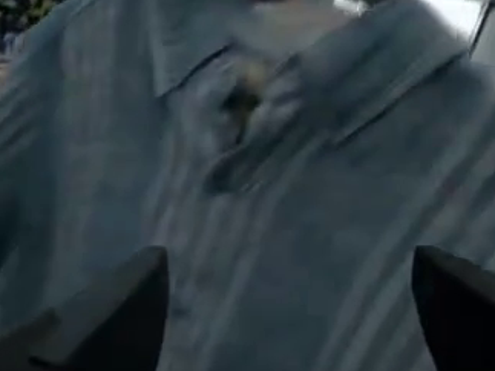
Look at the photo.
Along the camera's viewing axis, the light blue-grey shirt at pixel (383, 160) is 10.4 inches out.
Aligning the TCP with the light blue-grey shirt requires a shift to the right.
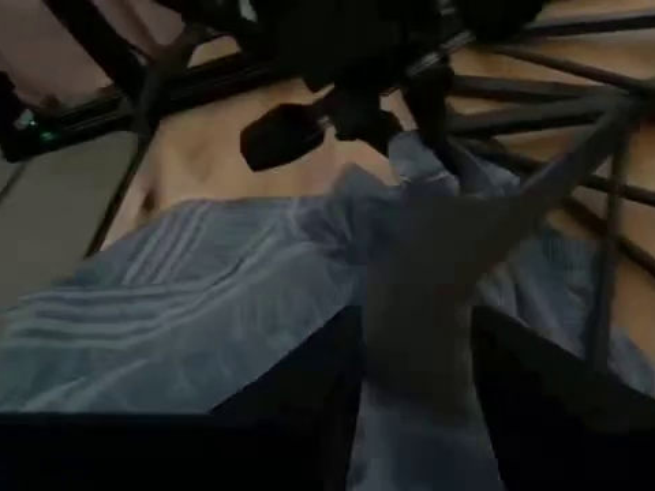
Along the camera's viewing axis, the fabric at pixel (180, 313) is 13.4 inches out.
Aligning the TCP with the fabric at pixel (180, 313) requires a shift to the left.
